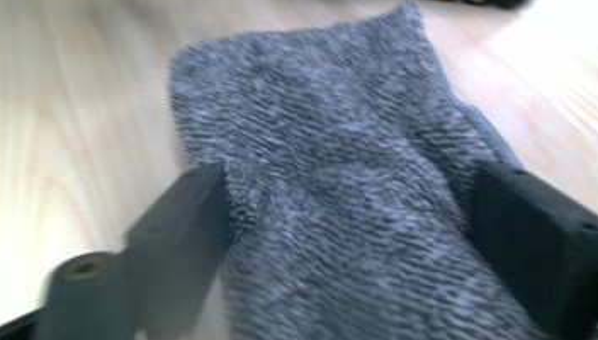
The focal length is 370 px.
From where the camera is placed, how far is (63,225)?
138 millimetres

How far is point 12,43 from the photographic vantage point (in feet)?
0.660

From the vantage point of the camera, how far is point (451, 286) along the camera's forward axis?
76 millimetres

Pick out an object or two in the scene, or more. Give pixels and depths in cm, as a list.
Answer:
- cloth (323,113): 11.1 cm

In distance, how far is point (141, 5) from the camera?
0.208 m

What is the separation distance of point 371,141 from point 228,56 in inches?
2.53

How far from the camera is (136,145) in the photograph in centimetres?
15.4

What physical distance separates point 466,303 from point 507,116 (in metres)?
0.097

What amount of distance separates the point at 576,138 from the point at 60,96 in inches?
8.68

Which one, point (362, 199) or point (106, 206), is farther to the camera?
point (106, 206)

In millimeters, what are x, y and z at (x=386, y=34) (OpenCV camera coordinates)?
(33, -51, 138)

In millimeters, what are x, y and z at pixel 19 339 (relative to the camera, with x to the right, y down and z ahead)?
(-43, 26, 59)

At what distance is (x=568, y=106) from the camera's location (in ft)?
0.463

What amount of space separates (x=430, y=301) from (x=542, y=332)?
0.021 metres

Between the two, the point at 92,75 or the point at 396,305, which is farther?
the point at 92,75

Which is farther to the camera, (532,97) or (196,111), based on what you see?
(532,97)

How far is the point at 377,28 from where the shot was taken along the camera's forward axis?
142mm

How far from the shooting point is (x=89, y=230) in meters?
0.136
